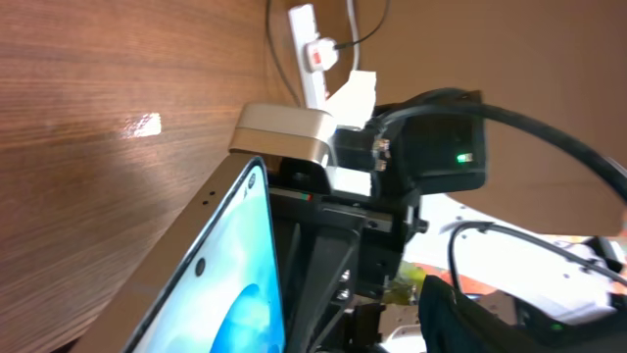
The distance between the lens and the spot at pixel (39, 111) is 202 mm.
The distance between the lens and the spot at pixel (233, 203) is 78 mm.
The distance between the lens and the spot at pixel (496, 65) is 816 mm.
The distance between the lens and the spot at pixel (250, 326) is 99 mm.
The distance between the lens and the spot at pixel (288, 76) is 516 mm.
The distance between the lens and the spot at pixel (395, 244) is 183 mm.
